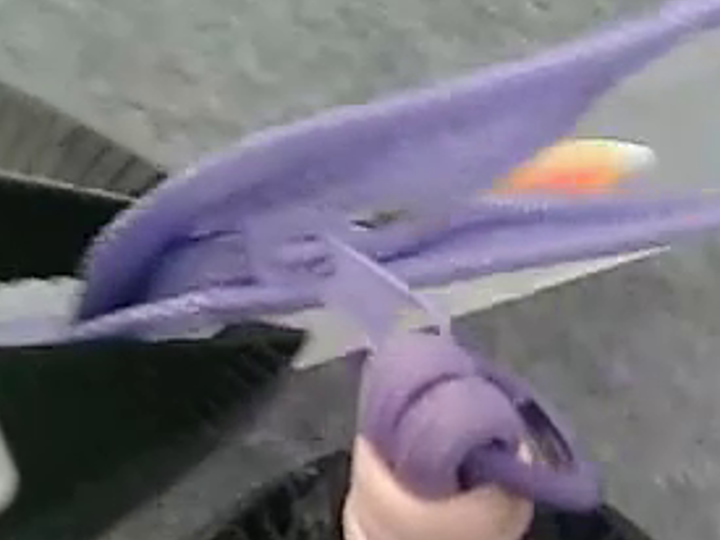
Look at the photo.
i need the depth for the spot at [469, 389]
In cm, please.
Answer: 11.4
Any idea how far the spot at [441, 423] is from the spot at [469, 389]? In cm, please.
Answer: 0.5
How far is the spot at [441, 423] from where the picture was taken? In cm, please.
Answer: 11.2
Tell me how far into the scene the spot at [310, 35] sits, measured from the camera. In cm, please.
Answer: 38.5
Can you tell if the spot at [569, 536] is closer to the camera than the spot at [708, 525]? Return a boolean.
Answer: true
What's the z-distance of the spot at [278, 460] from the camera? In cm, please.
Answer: 33.0
